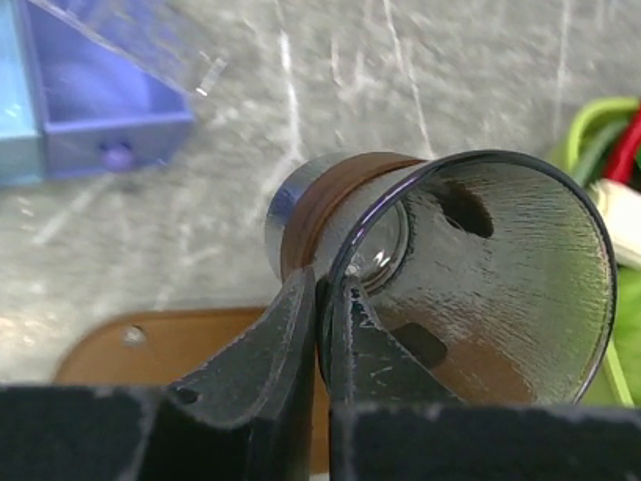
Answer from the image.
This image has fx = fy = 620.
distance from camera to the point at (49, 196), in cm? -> It's about 37.3 cm away.
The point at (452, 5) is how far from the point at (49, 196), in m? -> approx 0.366 m
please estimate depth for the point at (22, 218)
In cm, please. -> Depth: 36.5 cm.
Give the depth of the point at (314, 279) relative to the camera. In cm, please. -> I'd say 13.9 cm.
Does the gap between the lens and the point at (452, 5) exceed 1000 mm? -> no
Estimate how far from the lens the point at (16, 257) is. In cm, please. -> About 35.9 cm from the camera.
